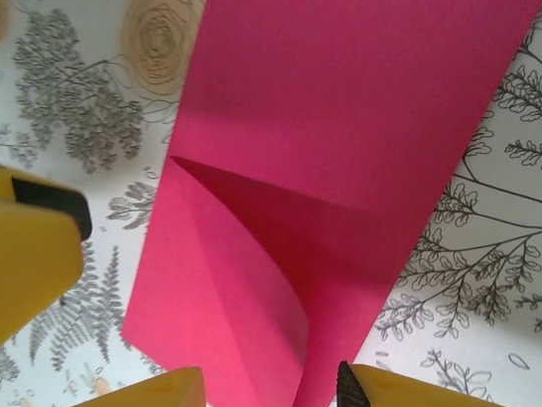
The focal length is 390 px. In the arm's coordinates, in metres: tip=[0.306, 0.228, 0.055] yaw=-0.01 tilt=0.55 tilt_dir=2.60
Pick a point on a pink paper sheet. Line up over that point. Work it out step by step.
Pink paper sheet: at (331, 111)
Where the gripper would land: (330, 322)
Offset right in the picture ≈ -0.001 m
Offset up in the picture ≈ 0.068 m
Picture right, in the arm's axes = (cos(yaw), sin(yaw)) = (cos(-0.01), sin(-0.01)) = (1.000, -0.010)
Picture up, in the arm's axes = (-sin(yaw), cos(yaw)) = (0.010, 1.000)
Move = offset right × picture right + offset up × picture up = -0.001 × (1.000, -0.010) + 0.068 × (0.010, 1.000) = (0.000, 0.068) m
Goal = tip + move = (0.306, 0.228) + (0.000, 0.068) = (0.306, 0.296) m
Length of the move = √(0.000² + 0.068²) = 0.068 m
Lined up before moving (within 0.02 m)? 0.068 ≥ 0.02, so no
